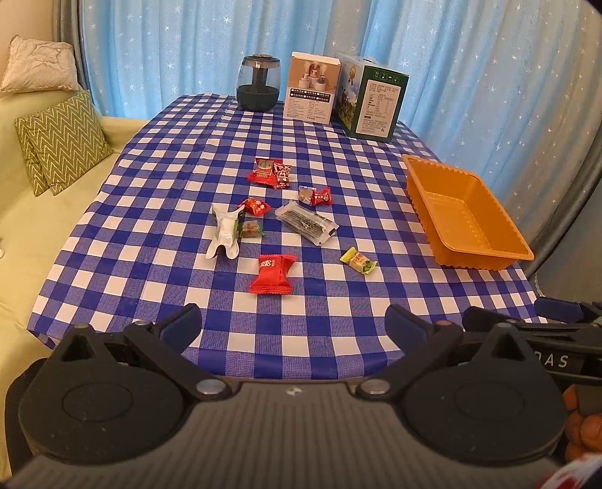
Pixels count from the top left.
<question>closer one? the surface at (236,112) / the surface at (243,249)</question>
<answer>the surface at (243,249)</answer>
<question>camera distance: the surface at (317,191) less than the surface at (421,178)?</question>
<answer>yep</answer>
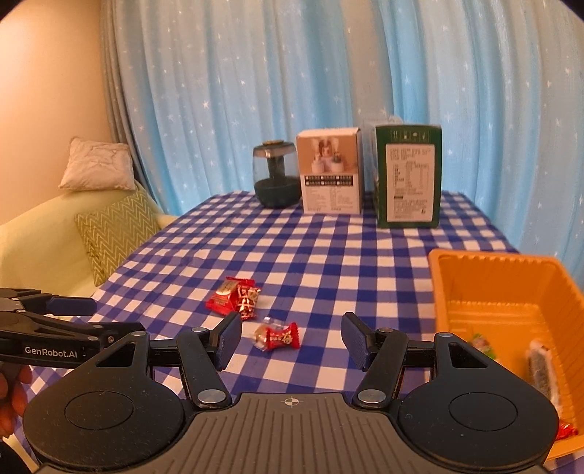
<question>closer one? the surface at (462,75) / the surface at (186,158)</question>
<answer>the surface at (462,75)</answer>
<question>camera distance: the surface at (283,389) less than the surface at (408,70)?</question>
<answer>yep</answer>
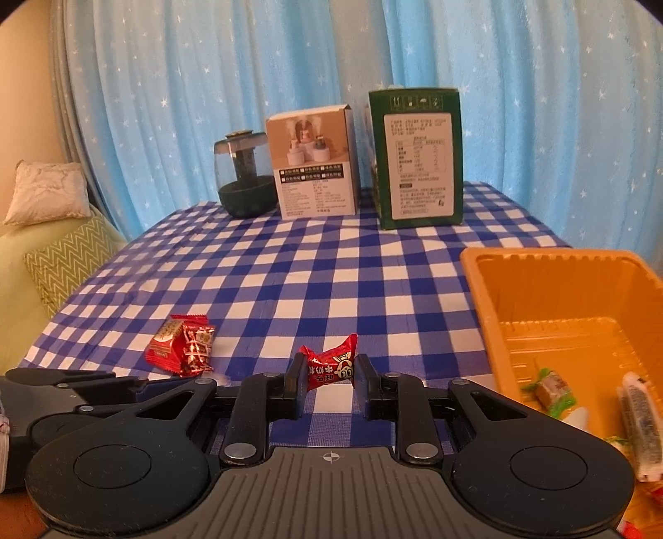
<question>closer one? the surface at (159,349) / the surface at (255,24)</question>
<answer>the surface at (159,349)</answer>
<question>camera distance: the surface at (122,156) less than the surface at (78,378)?</question>
<answer>nope</answer>
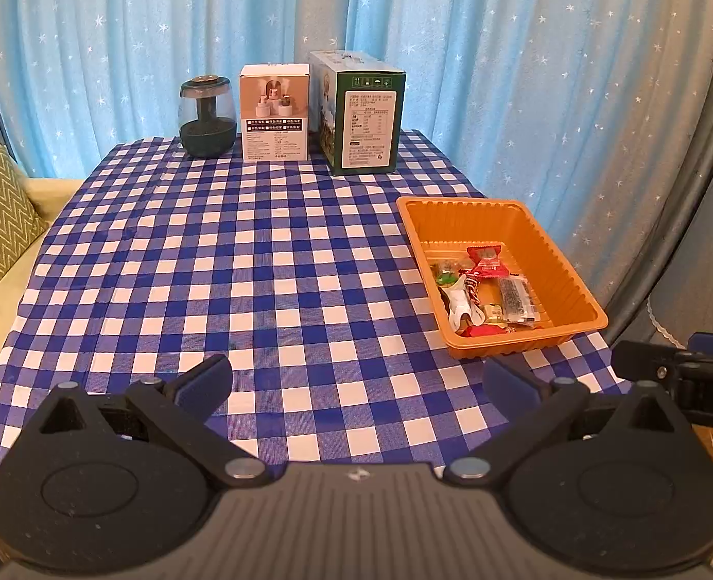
<question>closer one? the surface at (615,253) / the surface at (494,32)</question>
<answer>the surface at (494,32)</answer>
<question>camera distance: the surface at (293,182) less than the surface at (76,505)?</question>
<answer>nope</answer>
